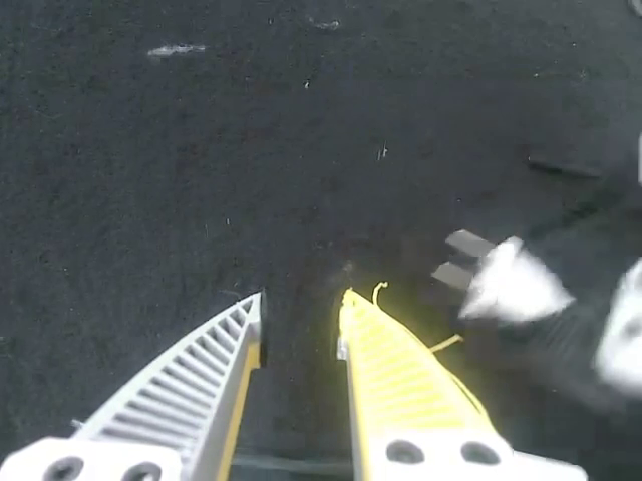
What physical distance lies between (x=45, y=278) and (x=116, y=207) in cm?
4.2

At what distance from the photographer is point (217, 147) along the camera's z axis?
0.768 ft

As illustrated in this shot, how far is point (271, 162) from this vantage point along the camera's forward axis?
233mm

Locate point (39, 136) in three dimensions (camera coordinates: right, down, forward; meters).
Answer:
(-0.133, -0.048, 0.226)

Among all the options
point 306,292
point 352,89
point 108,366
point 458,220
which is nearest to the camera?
point 108,366

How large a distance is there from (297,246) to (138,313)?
0.242 ft

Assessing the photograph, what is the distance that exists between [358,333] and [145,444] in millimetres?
47

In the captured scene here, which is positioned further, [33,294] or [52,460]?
[33,294]

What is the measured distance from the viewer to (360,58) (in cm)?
27.5

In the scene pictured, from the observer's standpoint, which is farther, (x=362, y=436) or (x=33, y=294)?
(x=33, y=294)

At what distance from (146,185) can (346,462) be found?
0.150 metres

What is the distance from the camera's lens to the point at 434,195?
0.760ft

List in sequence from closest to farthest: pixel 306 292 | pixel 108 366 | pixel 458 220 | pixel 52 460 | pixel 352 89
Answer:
pixel 52 460 → pixel 108 366 → pixel 306 292 → pixel 458 220 → pixel 352 89

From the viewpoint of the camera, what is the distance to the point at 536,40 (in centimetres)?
29.5

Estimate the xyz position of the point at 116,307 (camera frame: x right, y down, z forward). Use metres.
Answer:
(-0.080, 0.031, 0.190)

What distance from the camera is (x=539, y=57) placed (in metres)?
0.287

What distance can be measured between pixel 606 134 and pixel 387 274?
0.161 meters

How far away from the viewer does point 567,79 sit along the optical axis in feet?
0.917

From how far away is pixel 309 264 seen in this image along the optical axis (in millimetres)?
208

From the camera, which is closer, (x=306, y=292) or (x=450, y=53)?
(x=306, y=292)

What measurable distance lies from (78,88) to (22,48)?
46 mm

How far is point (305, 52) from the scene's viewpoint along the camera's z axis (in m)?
0.274

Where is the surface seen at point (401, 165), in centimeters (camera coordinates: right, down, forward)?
(4.8, -3.5, 23.9)
